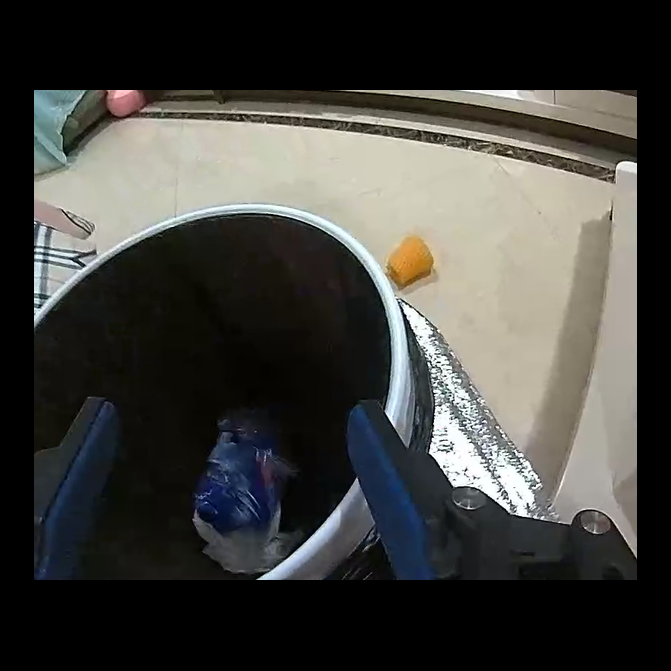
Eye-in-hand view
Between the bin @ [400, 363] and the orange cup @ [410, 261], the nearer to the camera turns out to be the bin.
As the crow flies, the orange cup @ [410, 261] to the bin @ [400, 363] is 69.7 centimetres.
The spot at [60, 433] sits 21.7 centimetres from the camera.
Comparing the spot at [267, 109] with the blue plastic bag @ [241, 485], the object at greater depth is the spot at [267, 109].
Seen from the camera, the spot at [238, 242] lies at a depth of 23.4 centimetres.
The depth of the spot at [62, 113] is 144.5 centimetres.
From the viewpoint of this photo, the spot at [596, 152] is 89.6 centimetres away.
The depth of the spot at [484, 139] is 101.5 centimetres.
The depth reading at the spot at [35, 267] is 31.2 centimetres.
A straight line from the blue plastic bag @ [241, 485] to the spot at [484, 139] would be 101.2 centimetres long.
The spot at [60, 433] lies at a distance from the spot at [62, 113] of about 177.1 centimetres.
